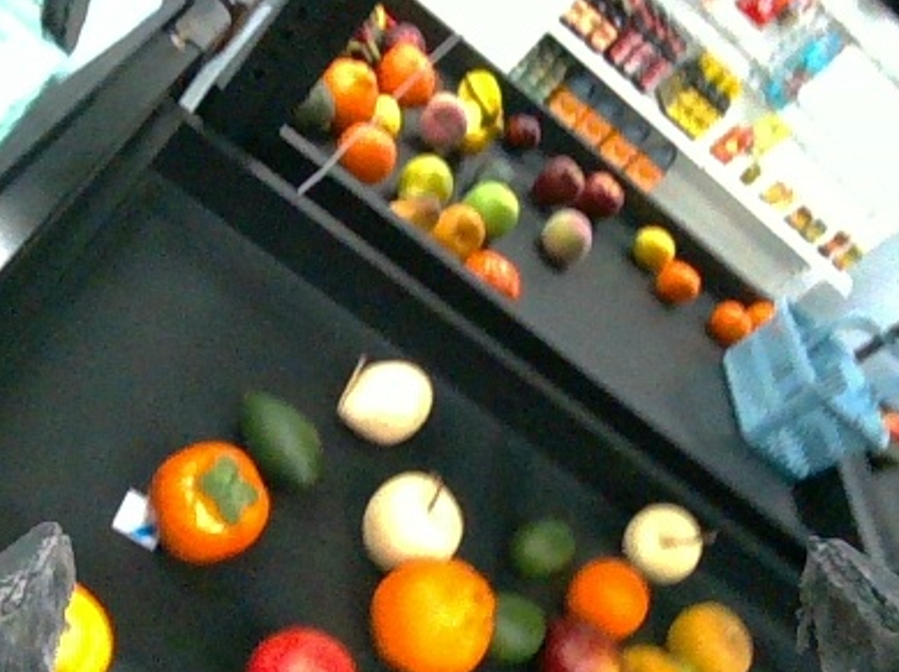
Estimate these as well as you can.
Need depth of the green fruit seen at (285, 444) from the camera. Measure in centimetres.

75.6 centimetres, roughly.

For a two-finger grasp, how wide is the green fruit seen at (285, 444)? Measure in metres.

I'd estimate 0.063 metres.

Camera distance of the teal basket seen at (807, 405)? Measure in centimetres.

Depth: 144.2 centimetres.

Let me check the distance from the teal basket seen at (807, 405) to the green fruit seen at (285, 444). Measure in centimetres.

Close to 103.3 centimetres.

